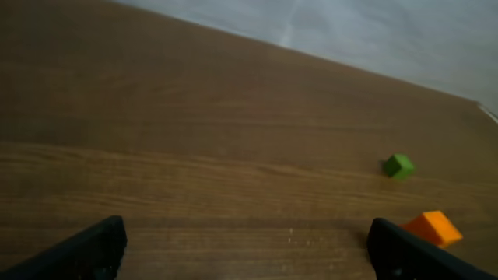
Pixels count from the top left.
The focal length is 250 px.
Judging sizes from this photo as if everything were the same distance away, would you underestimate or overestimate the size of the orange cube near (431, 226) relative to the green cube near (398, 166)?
Overestimate.

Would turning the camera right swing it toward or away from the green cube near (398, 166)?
Toward.

